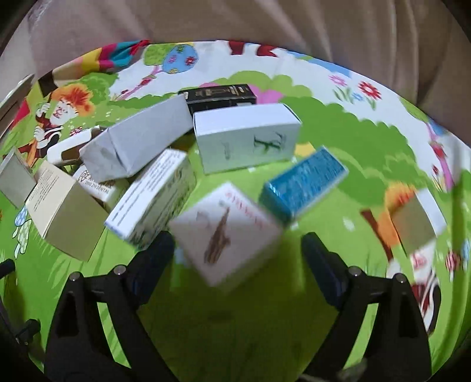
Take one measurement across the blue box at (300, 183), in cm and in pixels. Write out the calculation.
Physical size ≈ 2.9 cm
Opposite edges: (288, 168), (316, 202)
Apparent size = √((316 - 288)² + (202 - 168)²) = 44 px
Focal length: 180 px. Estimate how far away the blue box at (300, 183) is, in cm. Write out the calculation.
Distance = focal length · physical size / apparent size = 180 · 2.9 / 44 = 11.9 cm
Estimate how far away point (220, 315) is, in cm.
8.6
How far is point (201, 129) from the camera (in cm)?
12.5
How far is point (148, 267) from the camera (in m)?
0.073
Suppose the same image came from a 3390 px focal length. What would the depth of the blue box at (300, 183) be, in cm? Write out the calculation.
Distance = focal length · physical size / apparent size = 3390 · 2.9 / 44 = 223.4 cm
